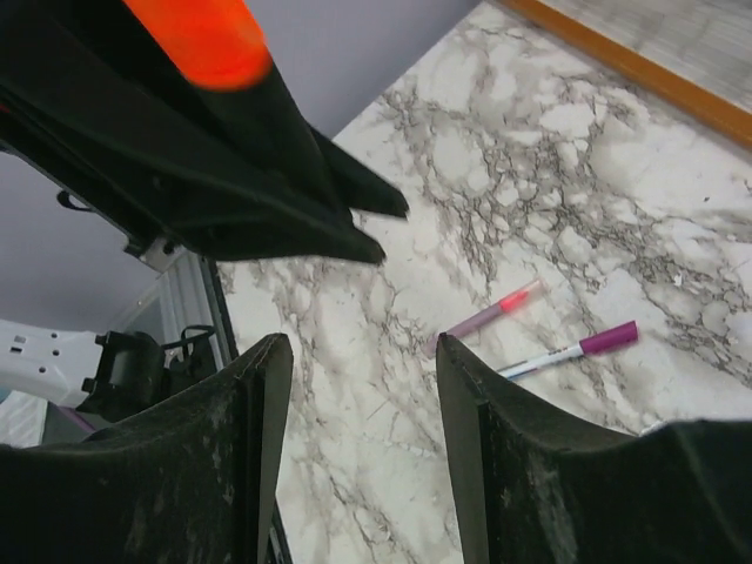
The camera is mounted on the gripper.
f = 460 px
If the picture were mirrored vertically, on which side of the bright orange cap at pixel (x=213, y=38) would the magenta-purple cap at pixel (x=619, y=335) show up, right or left? Format: JSON
Answer:
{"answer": "right"}
If my eyes are on the bright orange cap at pixel (x=213, y=38) and I'm where the camera is, should I glance left or right to spot the magenta-purple cap at pixel (x=619, y=335)? Format: JSON
Answer:
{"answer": "right"}
In pixel coordinates with the origin at the top-left and y increasing downward, which has the larger y value: the magenta-purple cap at pixel (x=619, y=335) or the bright orange cap at pixel (x=213, y=38)? Format: JSON
Answer:
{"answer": "the magenta-purple cap"}
